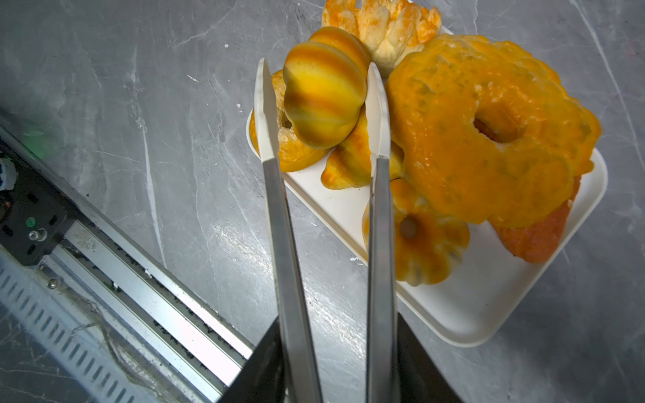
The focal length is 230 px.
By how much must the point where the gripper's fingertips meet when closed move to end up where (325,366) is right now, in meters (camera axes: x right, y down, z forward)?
(-0.010, 0.106, 0.126)

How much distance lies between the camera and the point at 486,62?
15.6cm

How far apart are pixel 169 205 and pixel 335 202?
181 millimetres

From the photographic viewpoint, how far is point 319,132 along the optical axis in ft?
0.52

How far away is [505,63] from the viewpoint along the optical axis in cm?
15.7

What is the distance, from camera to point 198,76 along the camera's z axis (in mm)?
259

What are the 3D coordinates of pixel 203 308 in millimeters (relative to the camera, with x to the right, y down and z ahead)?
(-137, 110, 232)

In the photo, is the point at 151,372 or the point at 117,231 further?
the point at 117,231

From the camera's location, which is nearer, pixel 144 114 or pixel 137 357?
pixel 137 357

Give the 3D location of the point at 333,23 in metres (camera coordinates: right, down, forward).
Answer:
(-0.004, -0.147, 0.206)

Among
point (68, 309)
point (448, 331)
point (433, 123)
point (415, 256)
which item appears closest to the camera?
point (433, 123)

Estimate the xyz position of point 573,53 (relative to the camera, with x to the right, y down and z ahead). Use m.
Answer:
(0.248, -0.140, 0.237)

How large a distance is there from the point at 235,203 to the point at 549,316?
32.6 cm

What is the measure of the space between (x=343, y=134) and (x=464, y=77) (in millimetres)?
88

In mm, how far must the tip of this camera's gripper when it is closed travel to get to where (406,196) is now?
120

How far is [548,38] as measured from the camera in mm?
240

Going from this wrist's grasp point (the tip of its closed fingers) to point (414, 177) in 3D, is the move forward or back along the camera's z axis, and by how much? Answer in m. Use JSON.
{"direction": "forward", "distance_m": 0.054}

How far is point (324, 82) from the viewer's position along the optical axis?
14.3cm

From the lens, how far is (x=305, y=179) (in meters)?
0.24

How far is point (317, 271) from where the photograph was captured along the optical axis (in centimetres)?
23.0

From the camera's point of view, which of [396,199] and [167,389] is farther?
[167,389]

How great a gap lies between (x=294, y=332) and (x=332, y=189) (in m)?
0.17

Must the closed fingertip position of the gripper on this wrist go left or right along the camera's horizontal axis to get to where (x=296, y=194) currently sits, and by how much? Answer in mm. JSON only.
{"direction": "left", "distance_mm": 39}

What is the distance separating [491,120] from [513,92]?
0.065 ft

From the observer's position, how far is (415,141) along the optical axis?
146 millimetres

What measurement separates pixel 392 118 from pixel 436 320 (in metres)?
0.18

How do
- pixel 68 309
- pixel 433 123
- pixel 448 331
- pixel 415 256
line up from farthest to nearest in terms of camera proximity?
pixel 68 309, pixel 448 331, pixel 415 256, pixel 433 123
